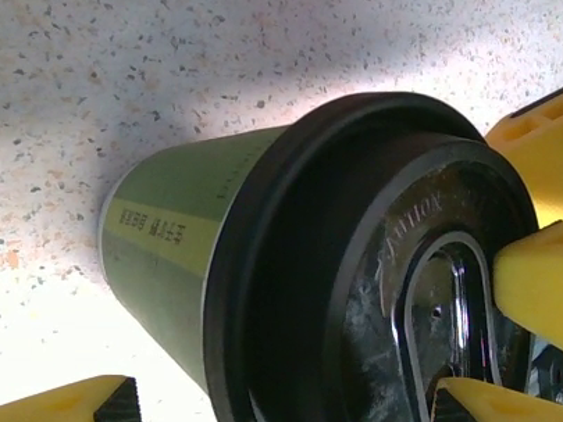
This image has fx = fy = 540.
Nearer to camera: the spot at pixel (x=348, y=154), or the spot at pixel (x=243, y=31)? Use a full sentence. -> In the comparison between the spot at pixel (x=348, y=154) and the spot at pixel (x=243, y=31), the closer to the camera is the spot at pixel (x=348, y=154).
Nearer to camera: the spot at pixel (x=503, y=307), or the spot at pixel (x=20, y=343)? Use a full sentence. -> In the comparison between the spot at pixel (x=503, y=307) and the spot at pixel (x=20, y=343), the closer to the camera is the spot at pixel (x=503, y=307).
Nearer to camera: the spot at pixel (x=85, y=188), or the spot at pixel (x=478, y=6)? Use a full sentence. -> In the comparison between the spot at pixel (x=85, y=188) and the spot at pixel (x=478, y=6), the closer to the camera is the spot at pixel (x=85, y=188).
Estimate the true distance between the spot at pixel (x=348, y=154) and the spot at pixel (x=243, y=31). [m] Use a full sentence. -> The distance from the spot at pixel (x=348, y=154) to the spot at pixel (x=243, y=31) is 0.130 m.
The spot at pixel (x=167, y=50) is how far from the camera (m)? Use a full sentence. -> In camera coordinates, the spot at pixel (x=167, y=50) has a depth of 0.193 m.
